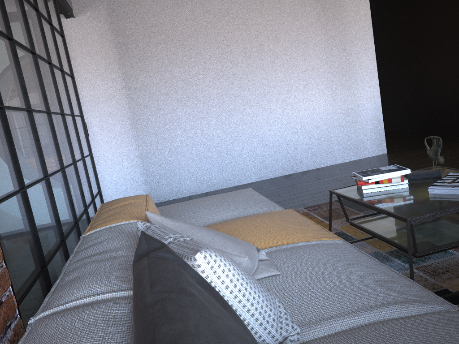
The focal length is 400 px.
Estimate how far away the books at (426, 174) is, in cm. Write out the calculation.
Opposite edges: (406, 175), (441, 173)
Actual span ≈ 20.8 cm
Apparent span = √((441 - 406)² + (175 - 173)²) = 35 px
Distance = focal length · actual span / apparent span = 400 · 20.8 / 35 = 237.7 cm
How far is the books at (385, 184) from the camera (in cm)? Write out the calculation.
Opposite edges: (357, 185), (408, 181)
Actual span ≈ 29.4 cm
Apparent span = √((408 - 357)² + (185 - 181)²) = 51 px
Distance = focal length · actual span / apparent span = 400 · 29.4 / 51 = 230.6 cm
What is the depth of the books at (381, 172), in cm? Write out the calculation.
Opposite edges: (356, 177), (408, 168)
Actual span ≈ 30.4 cm
Apparent span = √((408 - 356)² + (177 - 168)²) = 53 px
Distance = focal length · actual span / apparent span = 400 · 30.4 / 53 = 229.4 cm
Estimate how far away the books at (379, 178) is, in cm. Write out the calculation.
Opposite edges: (351, 175), (409, 173)
Actual span ≈ 33.7 cm
Apparent span = √((409 - 351)² + (175 - 173)²) = 58 px
Distance = focal length · actual span / apparent span = 400 · 33.7 / 58 = 232.4 cm
